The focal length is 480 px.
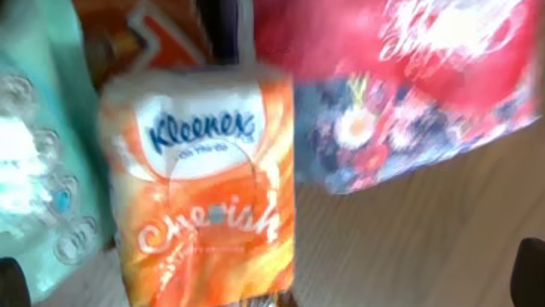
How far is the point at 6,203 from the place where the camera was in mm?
117

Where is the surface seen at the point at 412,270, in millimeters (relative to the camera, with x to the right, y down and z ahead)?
(76, 63, 271)

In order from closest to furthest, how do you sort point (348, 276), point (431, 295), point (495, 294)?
point (348, 276), point (431, 295), point (495, 294)

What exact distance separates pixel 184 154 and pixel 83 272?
7.0 centimetres

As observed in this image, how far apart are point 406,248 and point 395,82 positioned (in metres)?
0.132

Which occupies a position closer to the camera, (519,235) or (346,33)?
(346,33)

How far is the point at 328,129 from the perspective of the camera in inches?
5.95

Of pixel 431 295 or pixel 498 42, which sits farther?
pixel 431 295

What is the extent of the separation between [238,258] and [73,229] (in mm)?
48

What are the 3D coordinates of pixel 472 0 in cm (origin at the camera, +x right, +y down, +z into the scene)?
(7.1, -5.4, 16.8)

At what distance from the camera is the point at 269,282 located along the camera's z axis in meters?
0.154

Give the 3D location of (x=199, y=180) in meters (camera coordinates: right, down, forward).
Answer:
(-0.020, 0.007, 0.132)

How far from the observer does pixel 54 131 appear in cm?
12.1

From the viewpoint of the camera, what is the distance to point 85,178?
0.130m

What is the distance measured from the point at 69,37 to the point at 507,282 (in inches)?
12.51

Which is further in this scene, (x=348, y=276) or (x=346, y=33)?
(x=348, y=276)

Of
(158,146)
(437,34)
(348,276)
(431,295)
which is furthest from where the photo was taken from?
(431,295)

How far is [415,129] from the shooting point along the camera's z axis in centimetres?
17.1

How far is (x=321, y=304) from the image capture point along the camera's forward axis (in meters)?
0.236

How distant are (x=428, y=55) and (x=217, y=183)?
86 millimetres

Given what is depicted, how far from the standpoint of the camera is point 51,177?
12.2cm

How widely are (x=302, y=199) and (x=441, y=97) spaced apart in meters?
0.075

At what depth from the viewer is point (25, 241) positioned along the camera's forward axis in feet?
0.407
